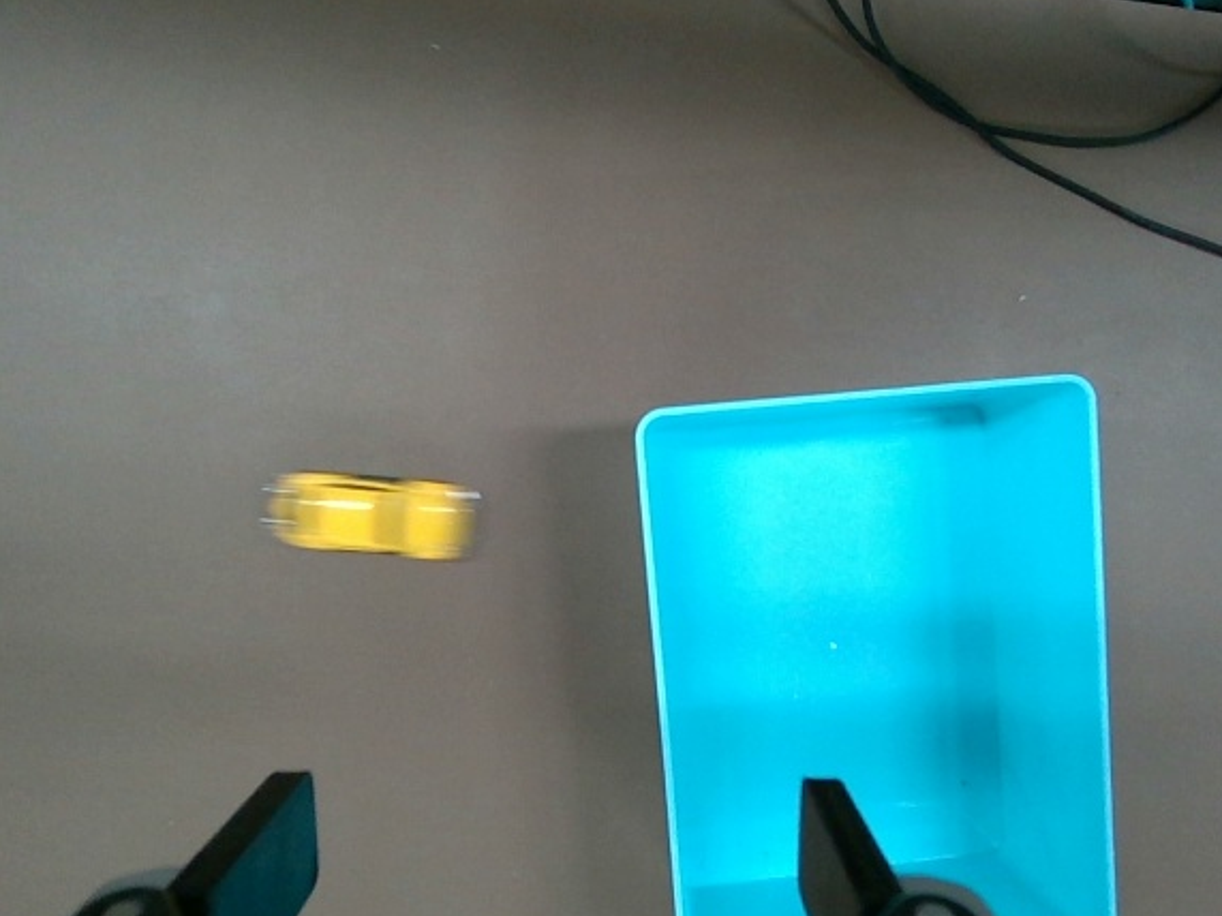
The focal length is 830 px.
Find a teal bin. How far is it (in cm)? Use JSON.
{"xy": [878, 561], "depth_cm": 52.6}
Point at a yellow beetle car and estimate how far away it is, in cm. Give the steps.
Pixel: (416, 518)
Opposite edges: (269, 505), (473, 524)
Apparent span = √((473 − 269)² + (524 − 505)²) = 205 px
Actual span ≈ 12.5 cm
Depth = focal length × actual span / apparent span = 830 × 12.5 / 205 = 50.6 cm
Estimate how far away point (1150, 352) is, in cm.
52.9
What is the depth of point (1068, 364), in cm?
52.7
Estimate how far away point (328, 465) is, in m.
0.505
